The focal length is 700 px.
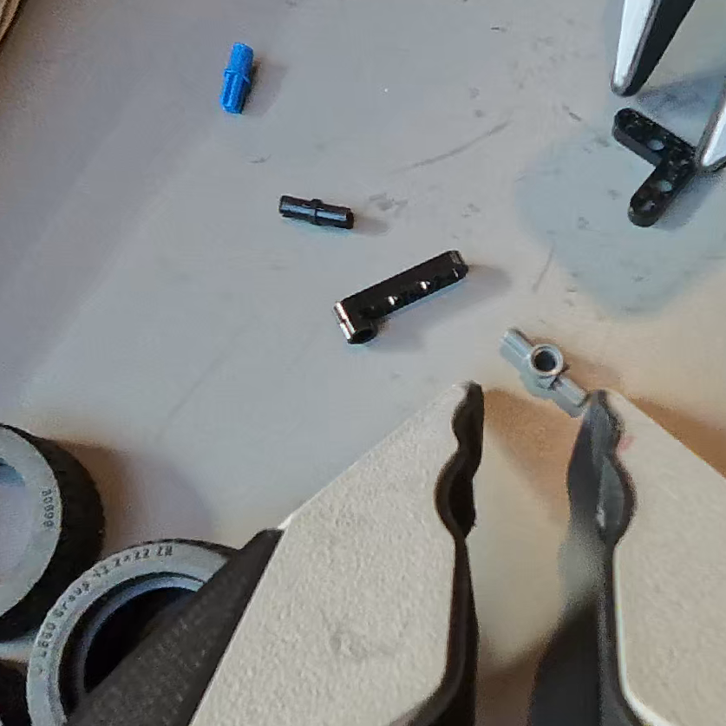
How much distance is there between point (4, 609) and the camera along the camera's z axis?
143mm

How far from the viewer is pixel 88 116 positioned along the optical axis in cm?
20.0

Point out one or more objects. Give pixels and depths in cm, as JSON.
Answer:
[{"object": "black straight beam", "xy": [402, 296], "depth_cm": 16.2}, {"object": "small grey cross connector", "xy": [544, 370], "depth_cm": 14.7}, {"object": "black pin", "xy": [316, 211], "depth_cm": 17.3}, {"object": "blue pin", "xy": [238, 78], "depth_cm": 19.0}]

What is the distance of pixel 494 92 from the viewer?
18.2cm

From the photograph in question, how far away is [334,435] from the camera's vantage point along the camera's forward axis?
158mm

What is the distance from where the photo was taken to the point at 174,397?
16.8cm

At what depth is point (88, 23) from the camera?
210 mm

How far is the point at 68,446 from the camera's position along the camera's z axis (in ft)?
0.554

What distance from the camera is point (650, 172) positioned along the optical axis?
0.166 meters
